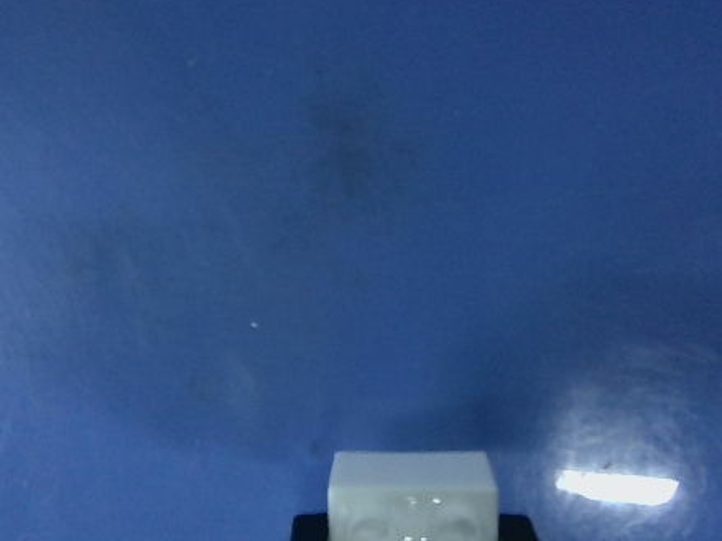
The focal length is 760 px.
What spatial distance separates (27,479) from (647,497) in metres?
0.144

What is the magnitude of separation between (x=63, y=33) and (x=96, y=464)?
9.8 centimetres

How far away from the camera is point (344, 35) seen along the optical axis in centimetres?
16.3

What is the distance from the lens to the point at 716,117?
0.533 ft

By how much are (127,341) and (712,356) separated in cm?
13.2

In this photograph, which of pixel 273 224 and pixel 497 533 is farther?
pixel 273 224

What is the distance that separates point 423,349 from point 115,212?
0.075 meters

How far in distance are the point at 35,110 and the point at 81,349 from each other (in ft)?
0.177

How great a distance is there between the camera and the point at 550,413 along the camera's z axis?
0.565ft

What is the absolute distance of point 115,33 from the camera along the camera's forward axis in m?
0.165

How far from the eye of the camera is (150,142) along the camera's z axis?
168mm

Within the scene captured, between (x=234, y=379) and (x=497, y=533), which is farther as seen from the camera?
(x=234, y=379)

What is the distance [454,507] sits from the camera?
0.147m

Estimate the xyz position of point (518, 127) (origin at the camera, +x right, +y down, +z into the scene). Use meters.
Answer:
(0.034, -0.031, 0.164)

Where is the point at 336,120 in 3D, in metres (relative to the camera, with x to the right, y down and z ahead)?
(-0.005, -0.032, 0.165)

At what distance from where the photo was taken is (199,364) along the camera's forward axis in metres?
0.174

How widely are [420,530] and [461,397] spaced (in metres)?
0.035

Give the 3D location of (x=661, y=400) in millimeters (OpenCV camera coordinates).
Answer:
(68, 29, 171)

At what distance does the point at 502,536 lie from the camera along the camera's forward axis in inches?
5.77

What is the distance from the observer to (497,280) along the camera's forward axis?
0.553ft

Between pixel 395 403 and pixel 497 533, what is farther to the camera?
pixel 395 403
